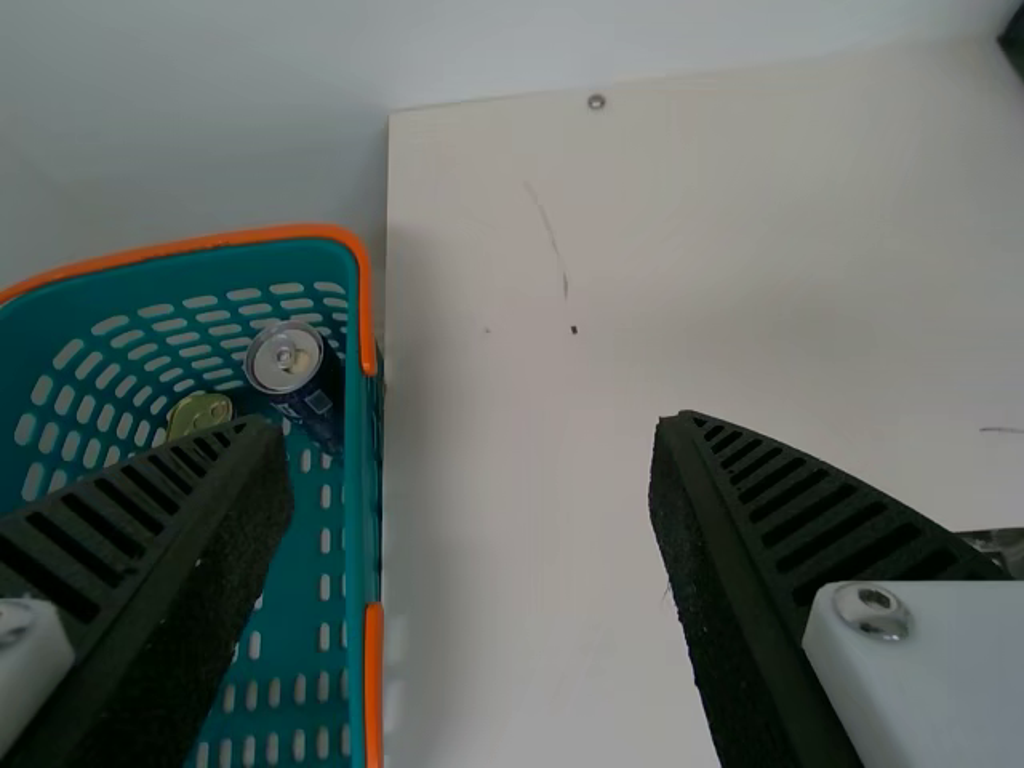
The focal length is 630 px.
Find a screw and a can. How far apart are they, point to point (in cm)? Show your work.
Screw: pixel (869, 608), depth ≈ 6.6 cm
Can: pixel (290, 360), depth ≈ 41.1 cm
Offset across the image ≈ 18.8 cm
Depth offset = 41.1 − 6.6 = 34.5 cm
Straight-line distance = √(offset across the image² + depth offset²) = √(18.8² + 34.5²) = 39.3 cm
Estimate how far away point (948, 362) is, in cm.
38.0
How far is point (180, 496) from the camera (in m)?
0.09
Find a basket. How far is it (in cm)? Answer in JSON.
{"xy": [112, 336], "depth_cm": 46.6}
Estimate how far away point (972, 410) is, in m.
0.37
